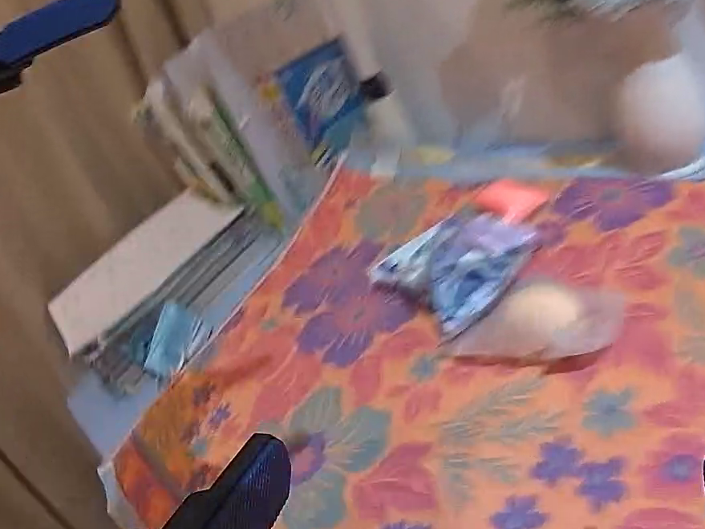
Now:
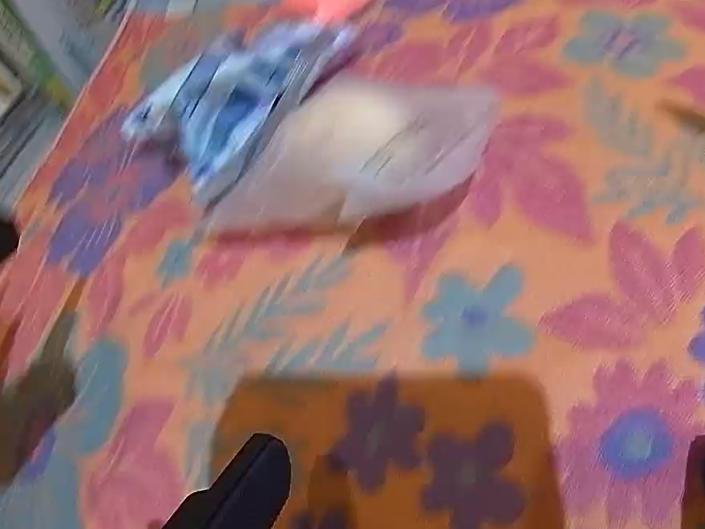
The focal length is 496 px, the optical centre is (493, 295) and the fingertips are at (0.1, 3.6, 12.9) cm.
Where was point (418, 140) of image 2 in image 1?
[586, 321]
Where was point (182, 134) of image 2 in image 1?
[433, 292]
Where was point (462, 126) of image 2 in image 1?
[609, 313]
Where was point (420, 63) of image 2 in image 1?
[580, 260]
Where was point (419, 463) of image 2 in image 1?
[576, 475]
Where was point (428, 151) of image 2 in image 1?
[591, 326]
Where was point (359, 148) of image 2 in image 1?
[555, 323]
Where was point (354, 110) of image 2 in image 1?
[551, 300]
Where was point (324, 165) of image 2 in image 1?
[534, 330]
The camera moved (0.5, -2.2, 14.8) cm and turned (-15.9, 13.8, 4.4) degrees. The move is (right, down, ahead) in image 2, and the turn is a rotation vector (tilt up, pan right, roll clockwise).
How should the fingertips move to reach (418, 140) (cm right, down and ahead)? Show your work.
Same point in image 1: (586, 321)
Lens distortion: too large to triangulate
Depth: about 14.0 cm
Right of the camera: about -2.2 cm
Down from the camera: about -4.6 cm
From the fingertips = (right, down, depth) - fingertips = (-2.2, -4.6, 14.0) - (0.1, 3.6, 12.9) = (-2.3, -8.2, 1.1) cm
Is that point where the fingertips would close? no
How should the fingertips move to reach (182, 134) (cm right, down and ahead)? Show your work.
Same point in image 1: (433, 292)
Lens distortion: too large to triangulate
Depth: about 17.5 cm
Right of the camera: about -13.5 cm
Down from the camera: about -7.0 cm
From the fingertips = (right, down, depth) - fingertips = (-13.5, -7.0, 17.5) - (0.1, 3.6, 12.9) = (-13.6, -10.6, 4.6) cm
Is that point where the fingertips would close? no
